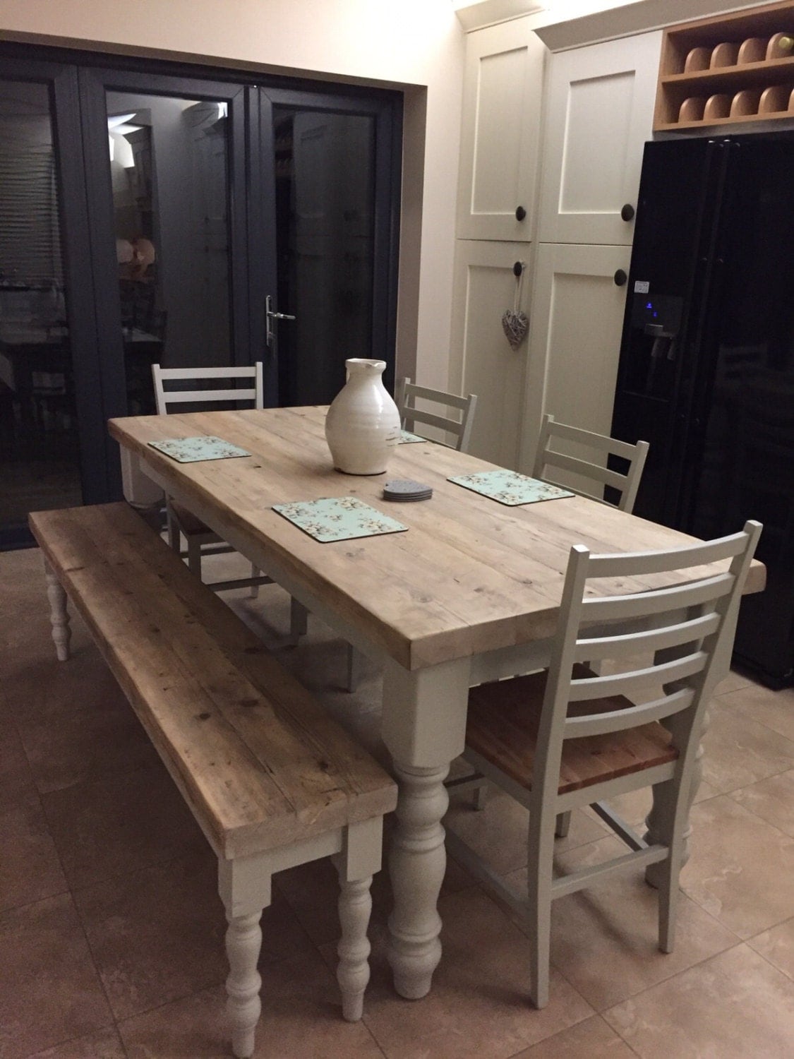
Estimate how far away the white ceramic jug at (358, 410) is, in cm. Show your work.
Endpoints: (363, 358), (362, 476)
Actual size ≈ 29.3 cm
Size in pixels = √((363 - 362)² + (476 - 358)²) = 118 px
Focal length ≈ 880 px
Depth = focal length · actual size / size in pixels = 880 · 29.3 / 118 = 218.5 cm
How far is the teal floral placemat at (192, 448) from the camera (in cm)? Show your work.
Endpoints: (148, 444), (248, 457)
Actual size ≈ 28.7 cm
Size in pixels = √((248 - 148)² + (457 - 444)²) = 101 px
Depth = focal length · actual size / size in pixels = 880 · 28.7 / 101 = 250.1 cm
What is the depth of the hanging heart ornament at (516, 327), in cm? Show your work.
Endpoints: (515, 311), (515, 350)
Actual size ≈ 17.3 cm
Size in pixels = 350 - 311 = 39 px
Depth = focal length · actual size / size in pixels = 880 · 17.3 / 39 = 390.4 cm
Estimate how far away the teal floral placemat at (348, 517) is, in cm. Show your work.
Endpoints: (272, 506), (407, 527)
Actual size ≈ 29.9 cm
Size in pixels = √((407 - 272)² + (527 - 506)²) = 137 px
Depth = focal length · actual size / size in pixels = 880 · 29.9 / 137 = 192.1 cm
